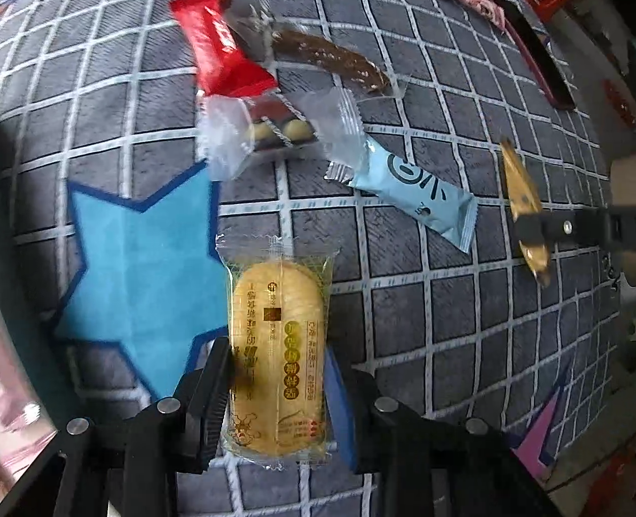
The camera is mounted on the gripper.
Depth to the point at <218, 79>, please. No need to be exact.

~12 cm

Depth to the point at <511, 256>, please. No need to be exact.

~17 cm

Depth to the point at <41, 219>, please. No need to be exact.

~10 cm

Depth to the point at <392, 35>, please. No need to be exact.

~16 cm

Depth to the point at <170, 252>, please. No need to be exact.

~12 cm

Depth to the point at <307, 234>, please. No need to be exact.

~14 cm

